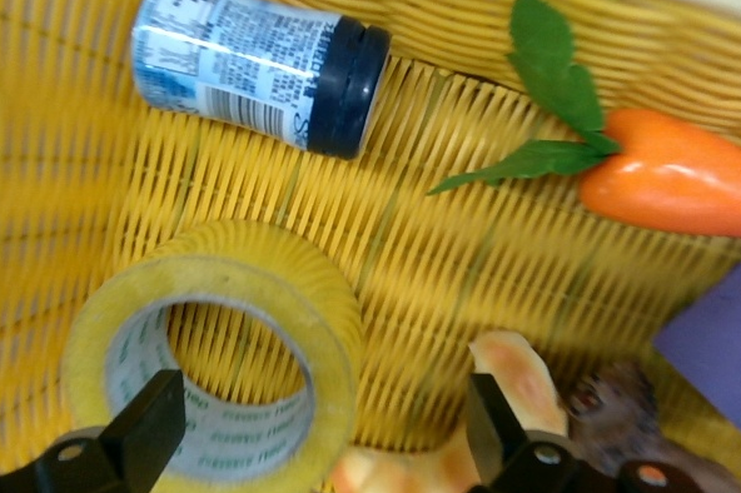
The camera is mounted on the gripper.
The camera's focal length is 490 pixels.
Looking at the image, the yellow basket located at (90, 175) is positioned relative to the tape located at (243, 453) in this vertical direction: up.
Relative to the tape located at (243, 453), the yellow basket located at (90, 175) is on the left in the image.
